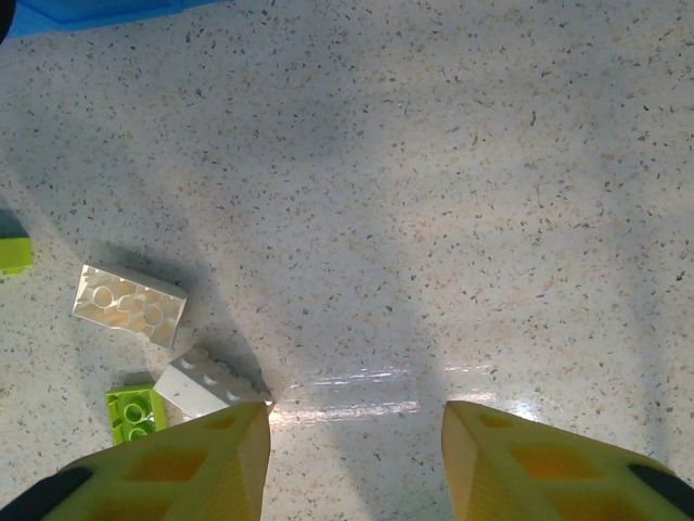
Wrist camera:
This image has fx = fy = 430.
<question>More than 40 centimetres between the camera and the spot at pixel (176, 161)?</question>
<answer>No</answer>
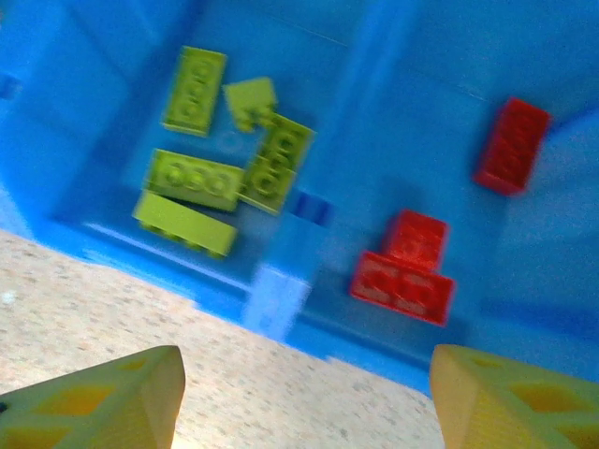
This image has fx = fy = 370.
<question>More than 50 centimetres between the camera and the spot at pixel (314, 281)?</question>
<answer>No</answer>
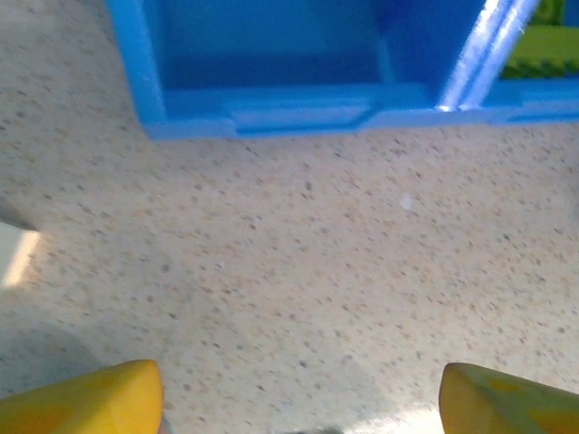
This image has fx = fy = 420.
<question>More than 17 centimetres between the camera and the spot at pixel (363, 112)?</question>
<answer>Yes</answer>
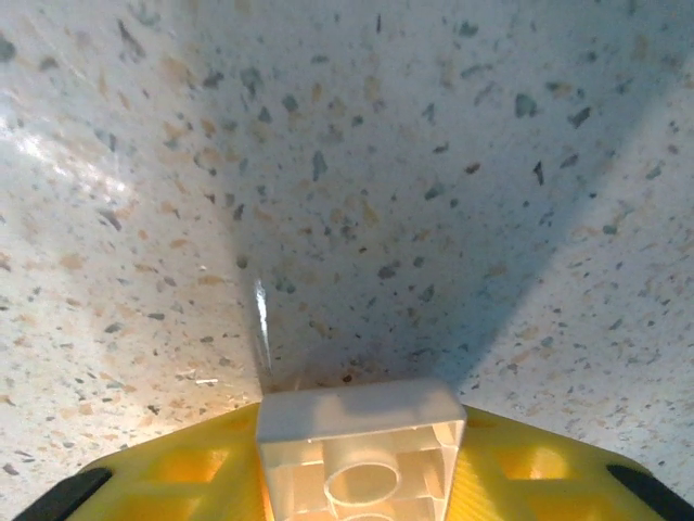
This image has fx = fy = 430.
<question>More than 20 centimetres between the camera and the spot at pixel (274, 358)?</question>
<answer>No</answer>
